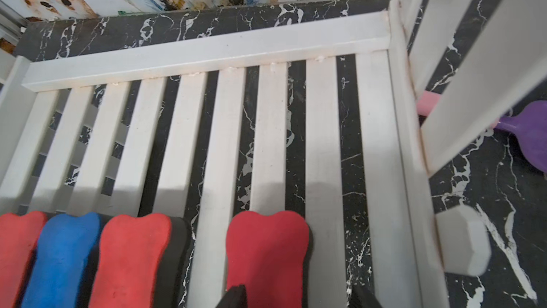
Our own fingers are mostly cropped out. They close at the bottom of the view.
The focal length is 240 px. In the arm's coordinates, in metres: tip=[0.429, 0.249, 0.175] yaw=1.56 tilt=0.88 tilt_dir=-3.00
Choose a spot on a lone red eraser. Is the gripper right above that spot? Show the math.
Lone red eraser: pixel (268, 259)
Going straight down, the gripper lands at: (303, 296)
Offset right in the image ≈ -0.016 m
Offset up in the image ≈ 0.014 m
Image right, in the arm's axes = (cos(yaw), sin(yaw)) = (cos(1.56), sin(1.56)) = (0.011, 1.000)
Image up, in the arm's axes = (-sin(yaw), cos(yaw)) = (-1.000, 0.011)
Move = offset right × image right + offset up × image up = -0.016 × (0.011, 1.000) + 0.014 × (-1.000, 0.011) = (-0.014, -0.016) m
Target = tip + move = (0.429, 0.249) + (-0.014, -0.016) = (0.415, 0.233) m
Length of the move = √((-0.014)² + (-0.016)²) = 0.021 m
Lined up (within 0.02 m)? 0.021 ≥ 0.02, so no
